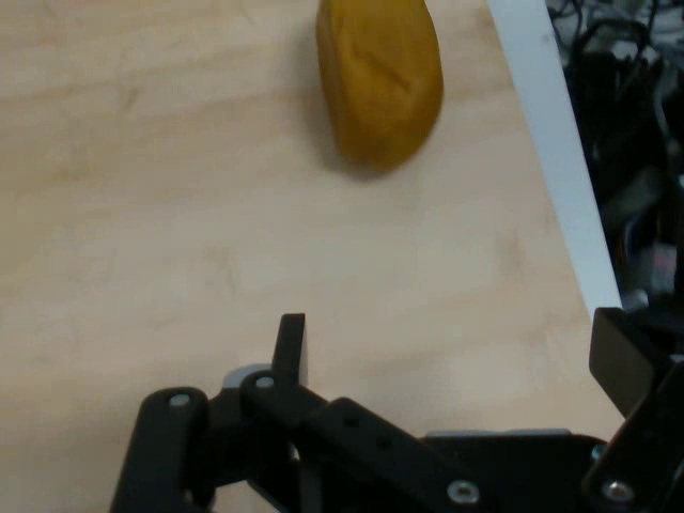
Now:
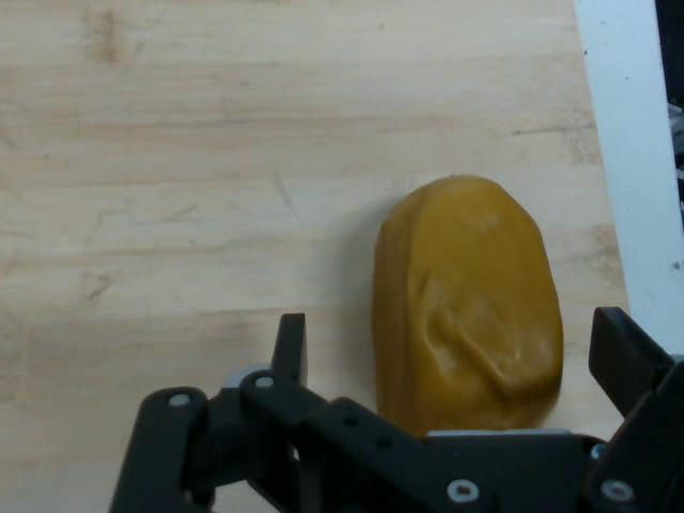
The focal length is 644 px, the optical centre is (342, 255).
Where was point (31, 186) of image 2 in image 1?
[68, 40]
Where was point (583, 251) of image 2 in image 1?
[467, 28]
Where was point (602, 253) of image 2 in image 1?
[481, 28]
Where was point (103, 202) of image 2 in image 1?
[120, 43]
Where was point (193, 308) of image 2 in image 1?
[197, 102]
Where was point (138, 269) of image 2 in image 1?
[153, 83]
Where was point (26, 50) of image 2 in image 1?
out of view
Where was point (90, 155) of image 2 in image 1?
[105, 14]
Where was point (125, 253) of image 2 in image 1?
[142, 74]
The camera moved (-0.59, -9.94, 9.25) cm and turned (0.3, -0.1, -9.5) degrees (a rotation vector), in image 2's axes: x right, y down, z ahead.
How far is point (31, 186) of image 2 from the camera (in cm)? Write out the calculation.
Same point in image 1: (68, 40)
Lens distortion: small
With the camera's turn undone = (68, 40) rotated by (-0.3, 0.1, 9.5) degrees = (109, 2)
Disparity in y = 2 - 186 = -184 px
Pixels from centre = 2 - 255 = -253 px
Depth = (focal length * move down - pixels from centre * move ahead) / disparity = (644 * (-9.94) - (-253) * 9.25) / (-184) = (-6401.36 - (-2340.25)) / (-184) = -4061.11 / (-184) = 22.1 cm
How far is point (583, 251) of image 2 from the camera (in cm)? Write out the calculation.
Same point in image 1: (467, 28)
Lens distortion: small
With the camera's turn undone = (467, 28) rotated by (-0.3, 0.1, 9.5) degrees = (503, 55)
Disparity in y = 55 - 251 = -196 px
Pixels from centre = 55 - 255 = -200 px
Depth = (focal length * move down - pixels from centre * move ahead) / disparity = (644 * (-9.94) - (-200) * 9.25) / (-196) = (-6401.36 - (-1850)) / (-196) = -4551.36 / (-196) = 23.2 cm
